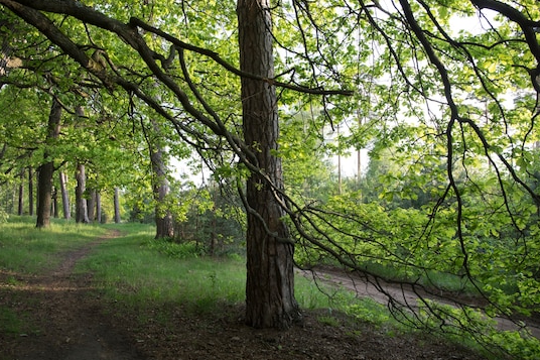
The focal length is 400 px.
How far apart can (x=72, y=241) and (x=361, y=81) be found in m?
15.5

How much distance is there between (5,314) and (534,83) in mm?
7473

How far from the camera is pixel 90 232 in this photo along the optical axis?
20548mm

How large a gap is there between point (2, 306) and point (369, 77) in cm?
714

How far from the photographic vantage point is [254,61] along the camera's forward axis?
6.69m

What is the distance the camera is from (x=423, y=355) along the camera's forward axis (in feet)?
20.9

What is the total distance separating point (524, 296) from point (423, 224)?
1.73 m

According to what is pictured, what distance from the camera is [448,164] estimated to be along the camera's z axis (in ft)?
9.33

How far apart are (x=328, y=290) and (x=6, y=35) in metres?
9.39

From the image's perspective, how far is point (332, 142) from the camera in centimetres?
771

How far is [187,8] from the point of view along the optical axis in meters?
8.62

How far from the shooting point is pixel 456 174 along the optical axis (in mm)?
19936

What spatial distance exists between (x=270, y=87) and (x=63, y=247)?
1194cm

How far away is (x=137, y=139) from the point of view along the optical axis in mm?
9421

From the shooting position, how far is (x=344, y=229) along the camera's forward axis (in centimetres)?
600

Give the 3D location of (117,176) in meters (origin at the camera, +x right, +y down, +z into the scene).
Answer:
(-4.43, -0.09, 11.50)

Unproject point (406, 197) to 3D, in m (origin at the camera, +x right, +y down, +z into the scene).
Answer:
(1.41, 0.18, 4.22)

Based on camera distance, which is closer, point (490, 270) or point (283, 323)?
point (490, 270)

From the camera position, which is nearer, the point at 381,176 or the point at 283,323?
the point at 381,176

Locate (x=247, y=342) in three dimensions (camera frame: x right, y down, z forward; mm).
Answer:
(-344, 2440, 6080)

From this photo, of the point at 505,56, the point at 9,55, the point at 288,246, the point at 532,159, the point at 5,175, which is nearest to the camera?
the point at 532,159

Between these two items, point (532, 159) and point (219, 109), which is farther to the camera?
point (219, 109)

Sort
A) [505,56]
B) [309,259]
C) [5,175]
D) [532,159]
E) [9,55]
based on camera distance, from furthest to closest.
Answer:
[5,175] > [9,55] > [309,259] > [505,56] > [532,159]
